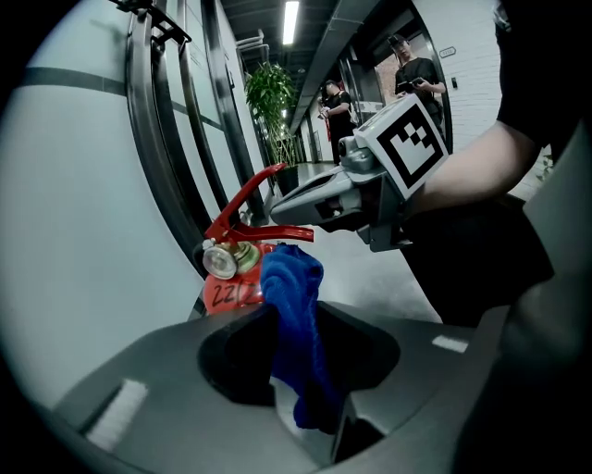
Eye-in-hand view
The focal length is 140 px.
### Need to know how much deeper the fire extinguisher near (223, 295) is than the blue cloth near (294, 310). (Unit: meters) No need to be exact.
0.04 metres

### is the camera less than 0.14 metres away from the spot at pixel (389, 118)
yes

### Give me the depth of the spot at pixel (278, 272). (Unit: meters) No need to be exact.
0.10 metres

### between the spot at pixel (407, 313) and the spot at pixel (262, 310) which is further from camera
the spot at pixel (407, 313)

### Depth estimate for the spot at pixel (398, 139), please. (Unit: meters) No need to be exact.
0.08 metres

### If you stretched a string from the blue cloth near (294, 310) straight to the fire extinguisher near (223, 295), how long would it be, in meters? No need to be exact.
0.08 metres

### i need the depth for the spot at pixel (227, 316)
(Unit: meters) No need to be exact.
0.06 metres

